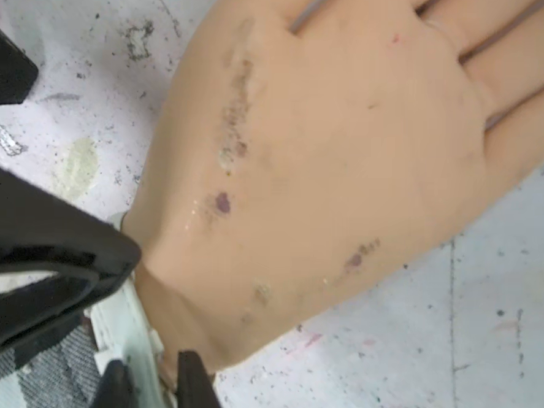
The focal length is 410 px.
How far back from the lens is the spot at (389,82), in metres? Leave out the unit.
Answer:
0.119
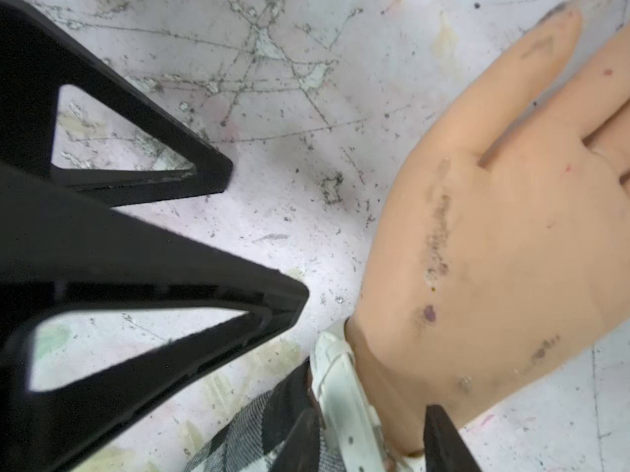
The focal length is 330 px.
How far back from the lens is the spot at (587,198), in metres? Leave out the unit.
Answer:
0.089
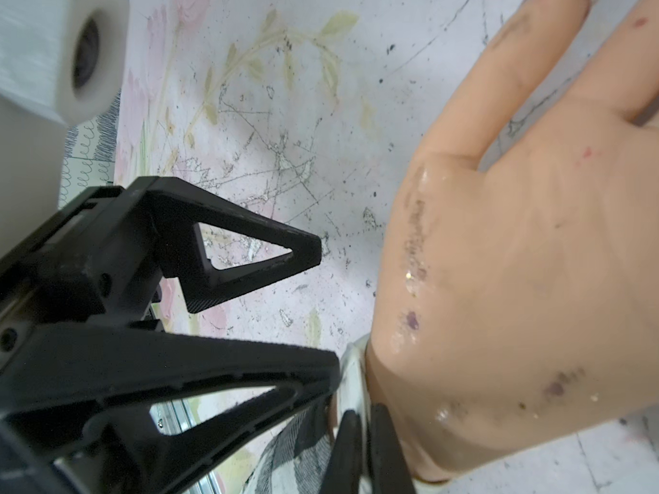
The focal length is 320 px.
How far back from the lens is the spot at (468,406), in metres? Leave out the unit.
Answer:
0.086
